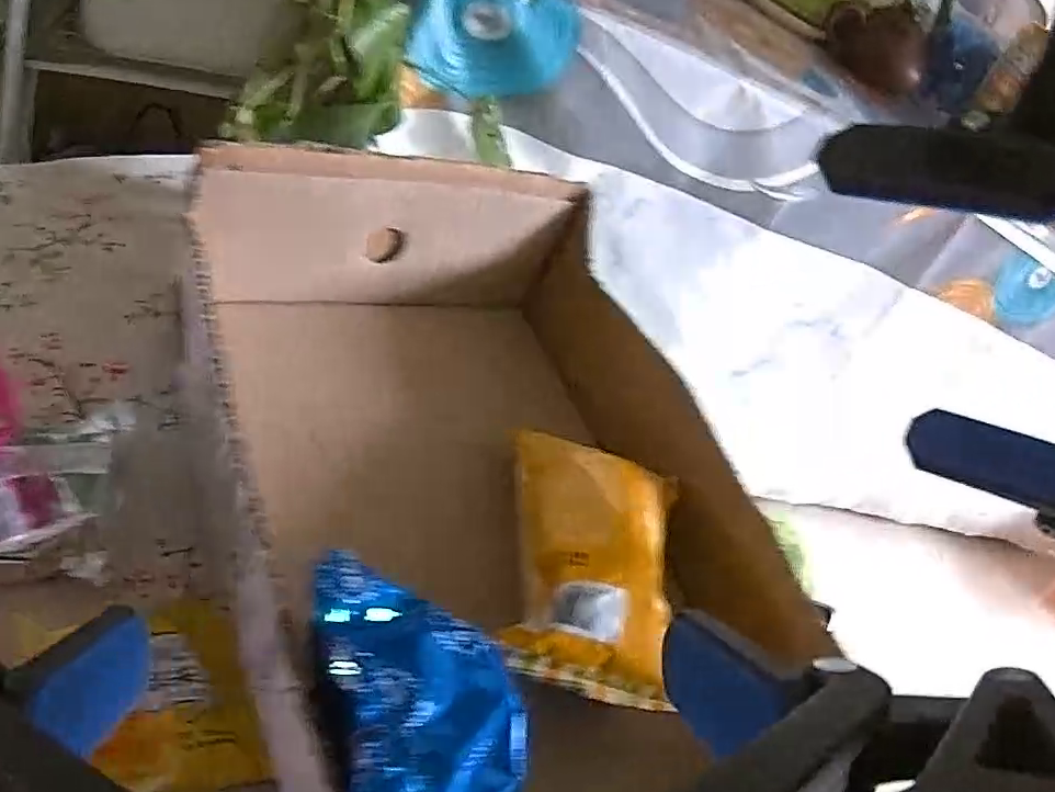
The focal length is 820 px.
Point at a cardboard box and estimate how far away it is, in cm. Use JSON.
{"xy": [418, 302], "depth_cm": 38.9}
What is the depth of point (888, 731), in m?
0.079
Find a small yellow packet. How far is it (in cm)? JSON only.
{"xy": [188, 719], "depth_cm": 22.6}
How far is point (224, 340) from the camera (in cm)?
33.5
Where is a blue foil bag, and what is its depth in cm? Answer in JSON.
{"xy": [418, 697], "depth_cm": 19.3}
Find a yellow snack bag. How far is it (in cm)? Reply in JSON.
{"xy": [593, 554], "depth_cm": 26.9}
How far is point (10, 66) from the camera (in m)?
0.541
